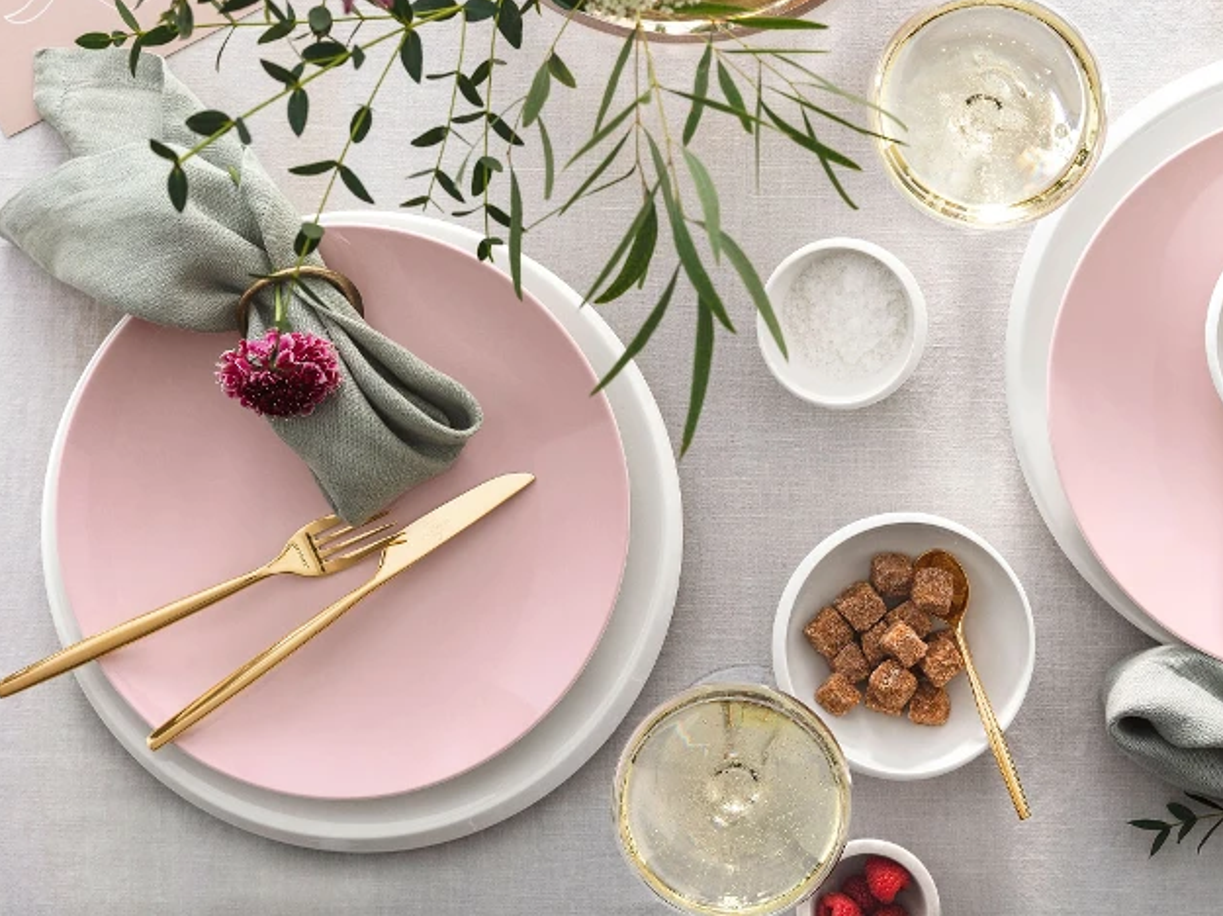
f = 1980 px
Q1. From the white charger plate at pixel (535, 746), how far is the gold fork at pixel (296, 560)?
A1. 15.3 centimetres

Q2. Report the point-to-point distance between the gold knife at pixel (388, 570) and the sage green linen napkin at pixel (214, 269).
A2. 16.8 centimetres

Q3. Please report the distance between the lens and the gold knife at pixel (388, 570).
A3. 96.6 centimetres

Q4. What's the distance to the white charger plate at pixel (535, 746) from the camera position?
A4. 100.0 centimetres

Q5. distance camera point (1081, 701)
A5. 101.6 centimetres

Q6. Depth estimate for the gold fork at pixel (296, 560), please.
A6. 96.9 centimetres

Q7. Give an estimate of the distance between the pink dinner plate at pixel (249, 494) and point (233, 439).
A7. 2.8 centimetres

